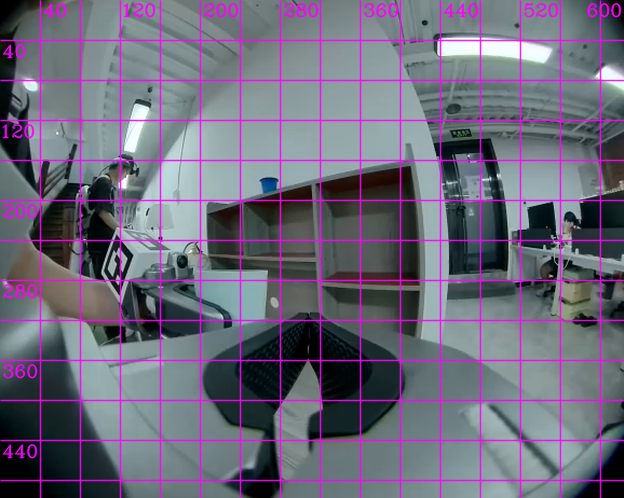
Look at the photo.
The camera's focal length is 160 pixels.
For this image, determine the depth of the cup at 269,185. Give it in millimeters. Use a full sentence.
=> The distance from the camera to the cup at 269,185 comes out to 575mm.
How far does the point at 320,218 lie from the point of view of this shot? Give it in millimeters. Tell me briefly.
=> The camera is separated from the point at 320,218 by 446mm.
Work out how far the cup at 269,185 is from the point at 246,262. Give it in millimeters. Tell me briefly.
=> Straight-line distance, the cup at 269,185 to the point at 246,262: 406mm.
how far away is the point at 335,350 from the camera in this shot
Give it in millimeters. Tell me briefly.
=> The point at 335,350 is at a depth of 77mm.
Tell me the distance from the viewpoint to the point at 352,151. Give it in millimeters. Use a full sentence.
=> Relative to the camera, the point at 352,151 sits at a depth of 489mm.
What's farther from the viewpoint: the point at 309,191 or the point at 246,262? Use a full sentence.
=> Of the two, the point at 309,191 and the point at 246,262, the farther is the point at 246,262.
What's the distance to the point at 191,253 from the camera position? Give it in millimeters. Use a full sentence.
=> In camera coordinates, the point at 191,253 has a depth of 592mm.
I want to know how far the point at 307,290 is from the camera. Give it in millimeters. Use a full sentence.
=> The distance between the lens and the point at 307,290 is 621mm.
